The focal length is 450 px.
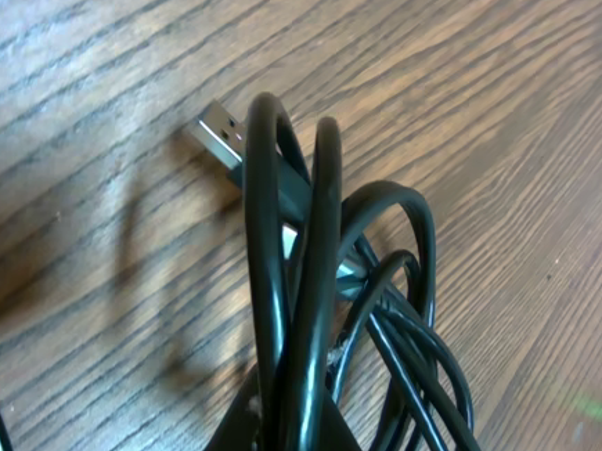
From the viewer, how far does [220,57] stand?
126 mm

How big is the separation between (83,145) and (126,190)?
1.5cm

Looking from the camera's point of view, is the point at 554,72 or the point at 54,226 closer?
the point at 54,226

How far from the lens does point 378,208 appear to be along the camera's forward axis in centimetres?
11.3

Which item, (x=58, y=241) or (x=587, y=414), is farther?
(x=587, y=414)

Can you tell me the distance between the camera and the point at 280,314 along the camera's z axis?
0.07 m

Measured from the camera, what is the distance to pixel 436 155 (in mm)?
180

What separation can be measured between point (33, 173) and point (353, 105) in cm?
9.9

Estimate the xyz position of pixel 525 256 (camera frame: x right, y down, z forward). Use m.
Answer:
(0.111, 0.015, 0.224)

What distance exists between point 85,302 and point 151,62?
0.209 ft

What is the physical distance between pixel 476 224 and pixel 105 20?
16.2 centimetres

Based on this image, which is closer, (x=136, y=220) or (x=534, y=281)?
(x=136, y=220)

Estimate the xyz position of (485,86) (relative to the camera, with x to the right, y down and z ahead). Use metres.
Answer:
(0.078, -0.059, 0.193)

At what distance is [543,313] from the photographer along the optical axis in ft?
0.78

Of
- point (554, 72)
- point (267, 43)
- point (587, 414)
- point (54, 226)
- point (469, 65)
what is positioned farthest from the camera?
point (587, 414)

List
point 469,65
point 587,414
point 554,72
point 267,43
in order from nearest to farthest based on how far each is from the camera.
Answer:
1. point 267,43
2. point 469,65
3. point 554,72
4. point 587,414

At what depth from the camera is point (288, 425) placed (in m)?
0.06

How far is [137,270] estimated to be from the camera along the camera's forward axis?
0.390ft

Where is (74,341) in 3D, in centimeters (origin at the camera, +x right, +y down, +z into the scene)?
(-5.7, 2.9, 11.2)

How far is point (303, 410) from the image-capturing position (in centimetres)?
6.5

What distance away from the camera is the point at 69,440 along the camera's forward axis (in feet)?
0.37
